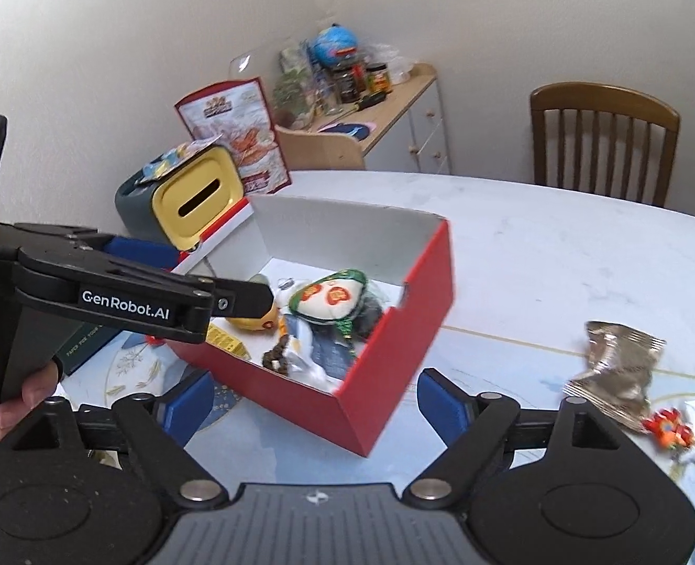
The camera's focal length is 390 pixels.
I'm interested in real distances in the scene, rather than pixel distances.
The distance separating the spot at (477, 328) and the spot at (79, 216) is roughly 0.64 metres.
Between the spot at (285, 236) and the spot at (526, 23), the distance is 0.92 metres.
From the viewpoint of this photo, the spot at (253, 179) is 0.67 metres away.
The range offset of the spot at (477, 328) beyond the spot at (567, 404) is 0.30 metres.
